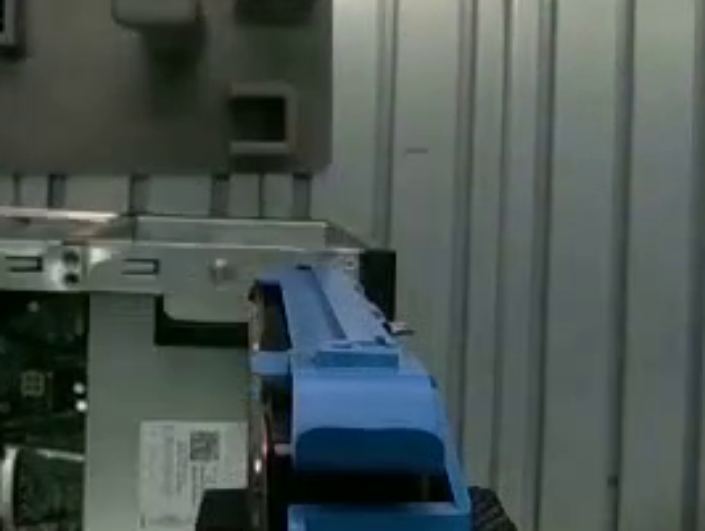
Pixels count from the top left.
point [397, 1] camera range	51.3 centimetres
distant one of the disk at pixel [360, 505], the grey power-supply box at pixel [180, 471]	the grey power-supply box
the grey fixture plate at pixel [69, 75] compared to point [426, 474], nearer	point [426, 474]
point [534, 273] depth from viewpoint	53.5 centimetres
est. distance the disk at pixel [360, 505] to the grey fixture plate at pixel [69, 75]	41.0 centimetres
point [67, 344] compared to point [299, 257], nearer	point [299, 257]
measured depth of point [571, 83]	52.6 centimetres
